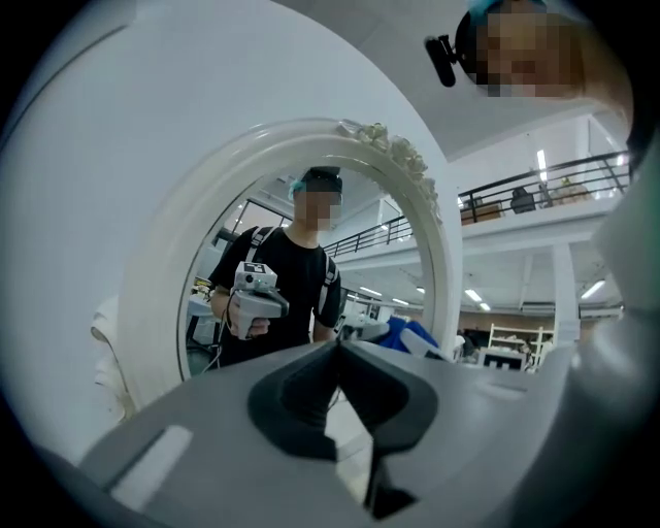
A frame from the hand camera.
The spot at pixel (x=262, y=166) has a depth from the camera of 12.5cm.
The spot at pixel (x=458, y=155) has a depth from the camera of 240.1cm.
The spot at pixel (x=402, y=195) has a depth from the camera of 31.5cm.
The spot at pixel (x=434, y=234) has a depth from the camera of 33.7cm.
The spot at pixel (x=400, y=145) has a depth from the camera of 23.3cm.
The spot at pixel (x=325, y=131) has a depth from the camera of 16.4cm.
